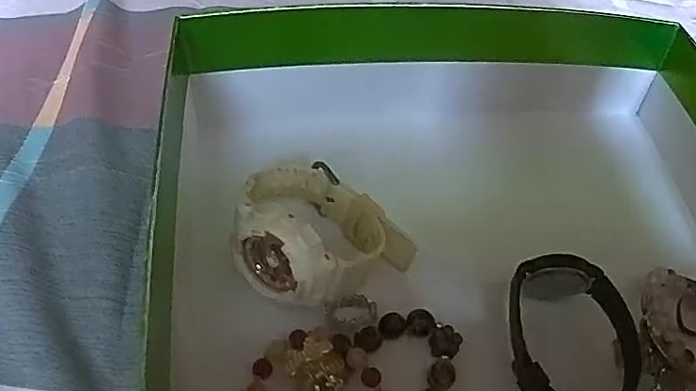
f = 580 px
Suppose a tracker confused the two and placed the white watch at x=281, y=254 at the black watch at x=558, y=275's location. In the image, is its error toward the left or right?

right

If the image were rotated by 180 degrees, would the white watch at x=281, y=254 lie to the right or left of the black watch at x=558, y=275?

right

